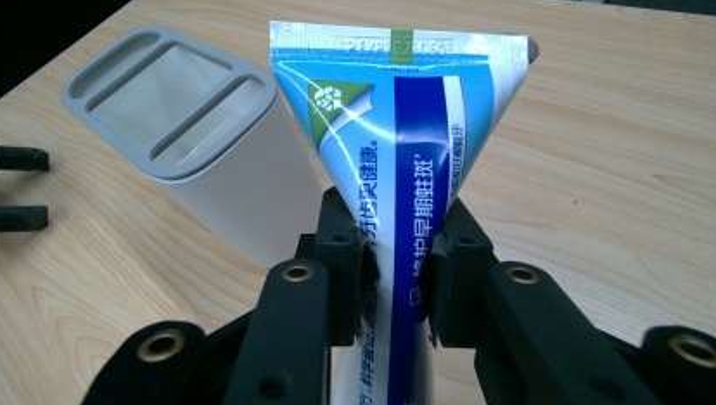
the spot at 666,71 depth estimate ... 0.281 m.
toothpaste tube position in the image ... 405,141
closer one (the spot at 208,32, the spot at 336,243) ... The spot at 336,243.
